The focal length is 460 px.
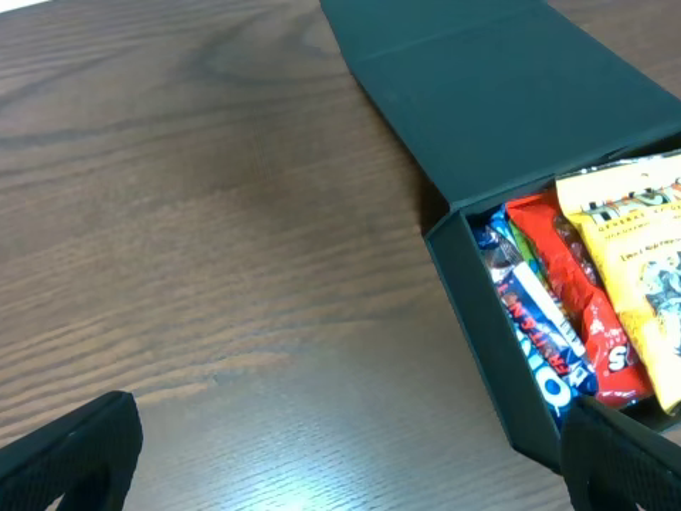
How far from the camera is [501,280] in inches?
12.45

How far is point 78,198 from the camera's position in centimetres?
36.5

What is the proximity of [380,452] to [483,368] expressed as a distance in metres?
0.102

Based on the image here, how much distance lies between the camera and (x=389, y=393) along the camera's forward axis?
35.4 cm

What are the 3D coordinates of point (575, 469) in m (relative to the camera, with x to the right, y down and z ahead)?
(0.046, 0.042, 0.089)

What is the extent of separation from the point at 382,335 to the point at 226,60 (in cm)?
26.8

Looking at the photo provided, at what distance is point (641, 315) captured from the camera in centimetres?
30.7

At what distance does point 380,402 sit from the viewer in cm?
35.2

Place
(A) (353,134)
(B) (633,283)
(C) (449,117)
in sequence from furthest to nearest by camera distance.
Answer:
1. (A) (353,134)
2. (C) (449,117)
3. (B) (633,283)

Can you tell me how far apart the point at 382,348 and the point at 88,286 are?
23.1 centimetres

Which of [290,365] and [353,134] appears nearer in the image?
[290,365]

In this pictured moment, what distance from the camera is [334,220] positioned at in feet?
1.235

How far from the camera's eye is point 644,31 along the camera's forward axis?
1.419 feet

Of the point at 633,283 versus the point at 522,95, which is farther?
the point at 522,95

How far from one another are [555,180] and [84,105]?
1.237ft

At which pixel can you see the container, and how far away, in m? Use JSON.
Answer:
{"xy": [485, 327], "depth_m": 0.329}

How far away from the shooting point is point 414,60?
395 mm

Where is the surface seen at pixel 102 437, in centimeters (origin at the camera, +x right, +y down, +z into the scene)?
(-4.3, 3.3, 8.3)

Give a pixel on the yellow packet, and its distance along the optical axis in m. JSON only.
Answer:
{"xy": [670, 270], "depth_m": 0.312}
